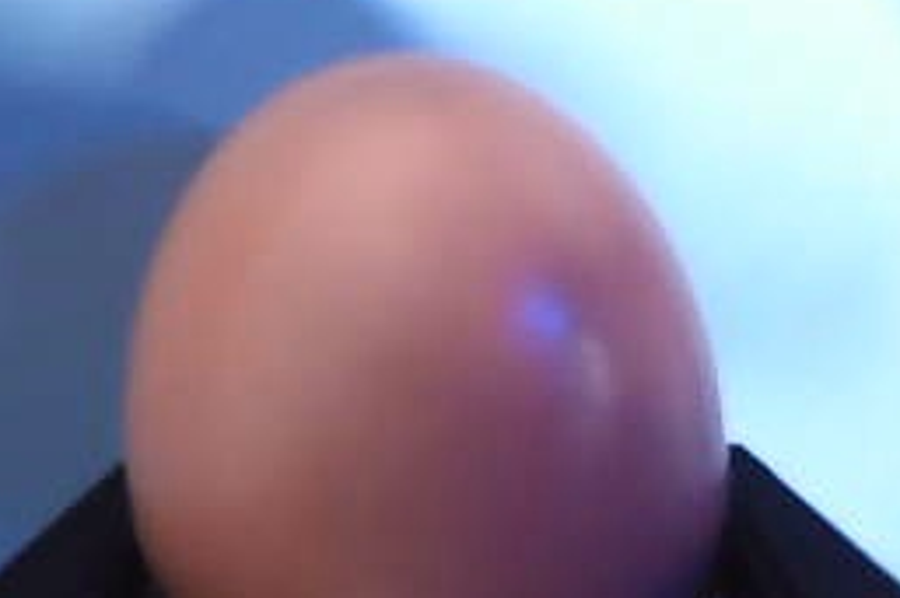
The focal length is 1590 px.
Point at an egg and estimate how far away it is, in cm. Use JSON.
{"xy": [425, 438], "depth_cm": 9.7}
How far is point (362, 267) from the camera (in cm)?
10.1
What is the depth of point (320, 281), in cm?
10.1
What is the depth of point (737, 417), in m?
0.173
